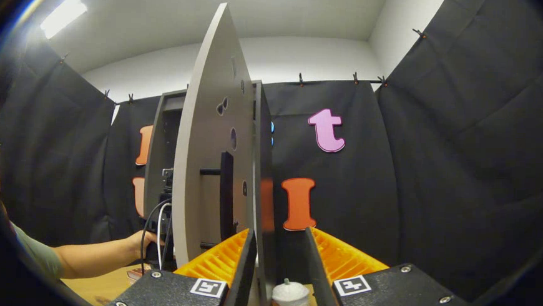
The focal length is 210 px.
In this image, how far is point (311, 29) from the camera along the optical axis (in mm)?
1316

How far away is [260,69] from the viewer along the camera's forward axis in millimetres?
1314

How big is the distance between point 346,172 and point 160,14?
6.166 feet

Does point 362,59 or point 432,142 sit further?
point 362,59

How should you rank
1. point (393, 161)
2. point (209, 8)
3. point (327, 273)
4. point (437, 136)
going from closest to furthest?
point (327, 273) < point (437, 136) < point (393, 161) < point (209, 8)

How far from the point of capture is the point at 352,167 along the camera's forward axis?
70.1 centimetres

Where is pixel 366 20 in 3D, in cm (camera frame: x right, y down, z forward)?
(75.1, -117.0, 111.1)

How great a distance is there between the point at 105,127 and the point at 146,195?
800 millimetres

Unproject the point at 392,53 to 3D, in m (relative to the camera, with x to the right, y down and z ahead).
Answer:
(0.823, -0.747, 1.010)

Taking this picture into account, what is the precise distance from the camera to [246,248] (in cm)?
12.0

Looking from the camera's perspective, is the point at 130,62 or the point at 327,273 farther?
the point at 130,62

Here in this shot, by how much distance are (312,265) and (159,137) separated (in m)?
0.50

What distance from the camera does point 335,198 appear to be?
2.228ft

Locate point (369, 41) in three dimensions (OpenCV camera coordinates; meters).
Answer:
(0.823, -1.048, 1.289)

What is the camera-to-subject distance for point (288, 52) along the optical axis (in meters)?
1.34

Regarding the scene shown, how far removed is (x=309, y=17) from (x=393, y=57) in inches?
28.58

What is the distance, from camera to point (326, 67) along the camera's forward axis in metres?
1.27

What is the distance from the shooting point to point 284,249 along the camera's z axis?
2.131 ft

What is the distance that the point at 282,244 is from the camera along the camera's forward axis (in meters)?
0.66

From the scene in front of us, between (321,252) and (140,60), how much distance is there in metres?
2.22

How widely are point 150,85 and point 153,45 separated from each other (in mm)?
593

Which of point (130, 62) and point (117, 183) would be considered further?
point (130, 62)

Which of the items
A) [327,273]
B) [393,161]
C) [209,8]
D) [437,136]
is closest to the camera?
[327,273]
